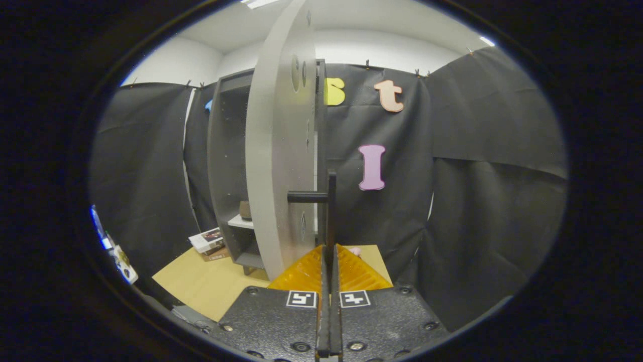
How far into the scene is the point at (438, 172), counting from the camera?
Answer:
81.2 cm
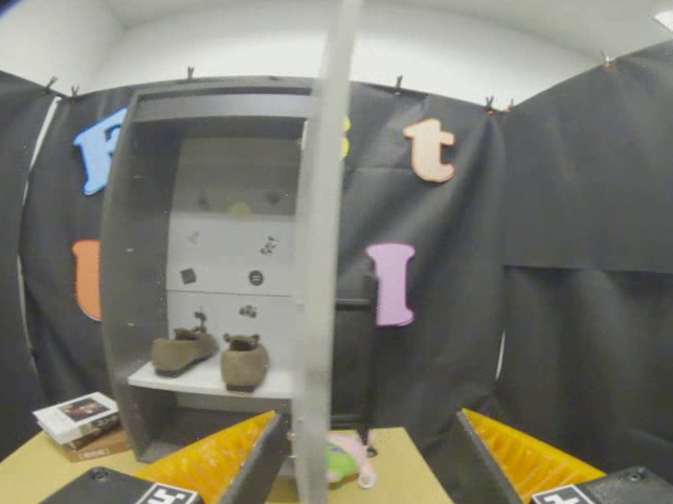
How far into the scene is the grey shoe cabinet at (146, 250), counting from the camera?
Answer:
66.4 cm
